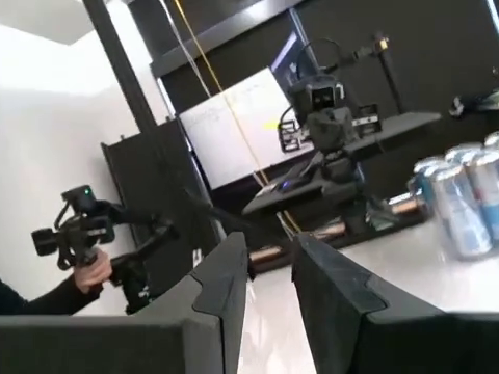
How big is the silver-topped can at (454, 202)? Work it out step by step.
Physical size ≈ 13.8 cm
Opposite edges: (441, 167), (474, 255)
Apparent size = √((474 − 441)² + (255 − 167)²) = 94 px
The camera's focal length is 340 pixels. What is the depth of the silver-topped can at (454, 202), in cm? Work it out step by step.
Distance = focal length × physical size ÷ apparent size = 340 × 13.8 ÷ 94 = 49.9 cm
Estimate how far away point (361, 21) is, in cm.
294.5
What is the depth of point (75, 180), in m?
3.307
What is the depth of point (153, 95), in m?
3.586
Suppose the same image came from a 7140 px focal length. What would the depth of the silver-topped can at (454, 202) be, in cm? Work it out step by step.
Distance = focal length × physical size ÷ apparent size = 7140 × 13.8 ÷ 94 = 1048.2 cm
